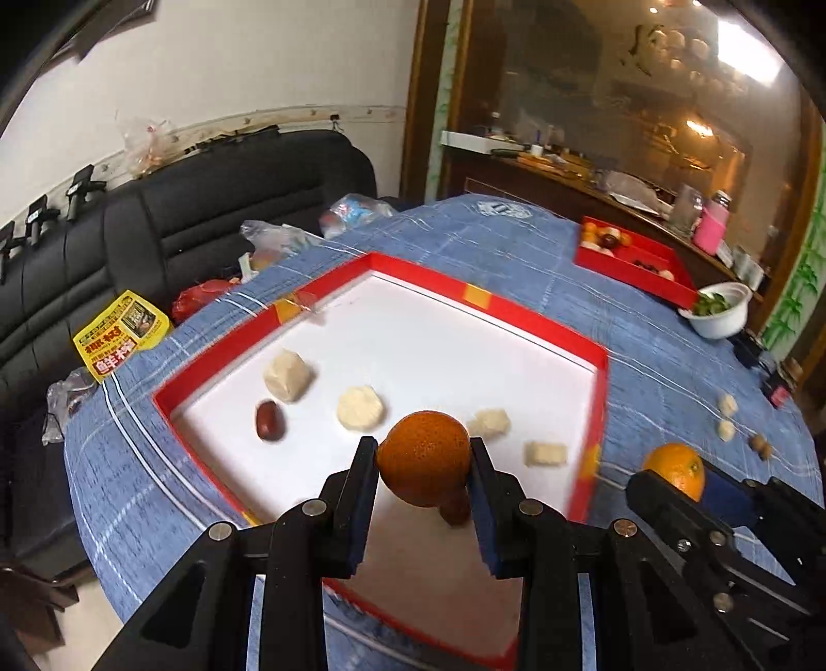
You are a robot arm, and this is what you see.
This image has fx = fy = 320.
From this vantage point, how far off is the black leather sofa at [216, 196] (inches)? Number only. 30.1
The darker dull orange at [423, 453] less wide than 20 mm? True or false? False.
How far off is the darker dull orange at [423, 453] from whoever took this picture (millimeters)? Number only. 96
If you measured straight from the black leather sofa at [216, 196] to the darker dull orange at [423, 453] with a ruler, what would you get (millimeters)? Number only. 1084
